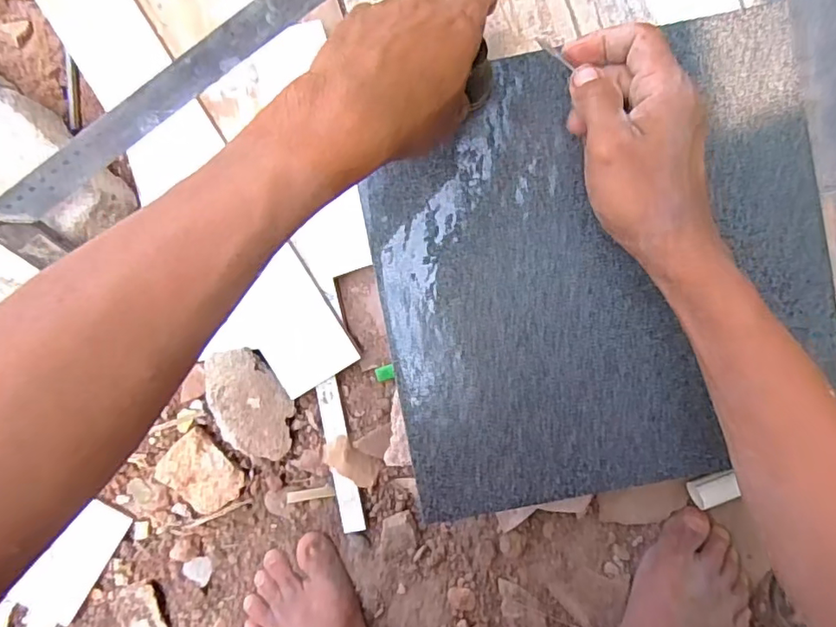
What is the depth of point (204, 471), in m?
0.450
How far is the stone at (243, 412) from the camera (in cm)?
45.4
